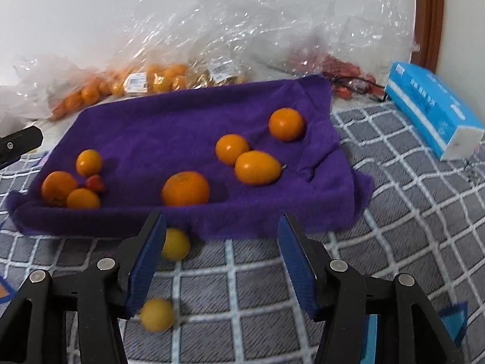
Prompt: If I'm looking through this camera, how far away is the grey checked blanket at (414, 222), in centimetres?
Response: 15.5 cm.

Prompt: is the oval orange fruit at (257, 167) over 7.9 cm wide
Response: No.

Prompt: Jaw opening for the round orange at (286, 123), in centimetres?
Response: 4.1 cm.

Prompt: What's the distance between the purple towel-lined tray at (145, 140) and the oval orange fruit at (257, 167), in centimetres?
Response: 16.4 cm.

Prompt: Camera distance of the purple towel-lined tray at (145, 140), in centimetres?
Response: 30.8 cm.

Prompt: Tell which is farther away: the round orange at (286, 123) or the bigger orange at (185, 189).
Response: The round orange.

